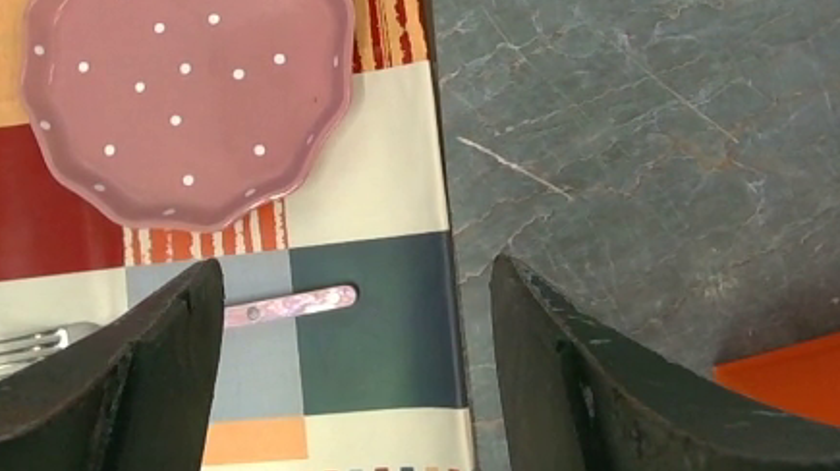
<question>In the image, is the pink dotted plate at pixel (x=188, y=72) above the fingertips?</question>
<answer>Yes.</answer>
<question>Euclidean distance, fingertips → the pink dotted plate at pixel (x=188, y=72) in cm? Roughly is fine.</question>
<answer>31cm away.</answer>
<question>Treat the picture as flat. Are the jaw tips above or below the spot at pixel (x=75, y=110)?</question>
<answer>In the picture, the jaw tips are below the spot at pixel (x=75, y=110).</answer>
